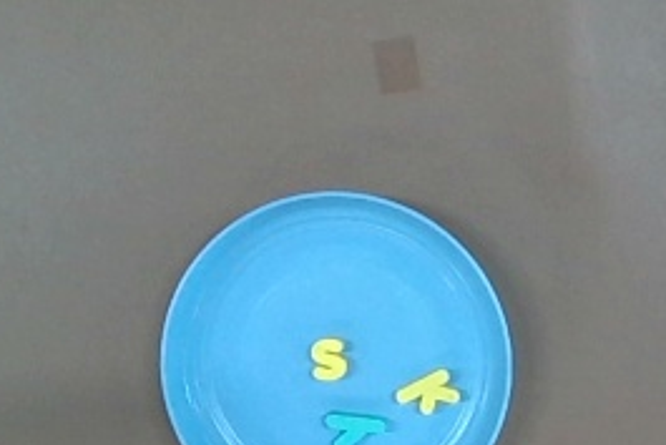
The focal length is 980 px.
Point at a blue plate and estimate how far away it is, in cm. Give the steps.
Location: (338, 358)
Edges: (162, 365), (511, 365)
Size in the image = 511 − 162 = 349 px
Physical size ≈ 19.8 cm
Depth = focal length × physical size / size in the image = 980 × 19.8 / 349 = 55.6 cm
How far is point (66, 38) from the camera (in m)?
0.549
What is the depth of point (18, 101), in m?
0.554
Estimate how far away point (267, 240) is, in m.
0.552
